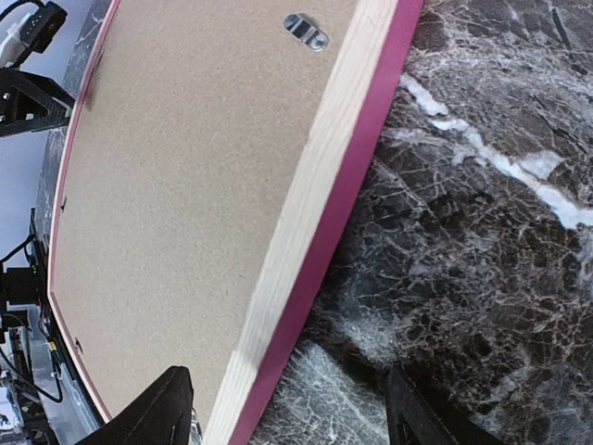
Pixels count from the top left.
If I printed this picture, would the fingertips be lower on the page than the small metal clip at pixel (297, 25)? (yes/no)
yes
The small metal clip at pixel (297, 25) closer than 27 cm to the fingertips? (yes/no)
yes
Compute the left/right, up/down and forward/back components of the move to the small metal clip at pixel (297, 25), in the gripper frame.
0.3 cm right, then 11.1 cm up, then 7.2 cm forward
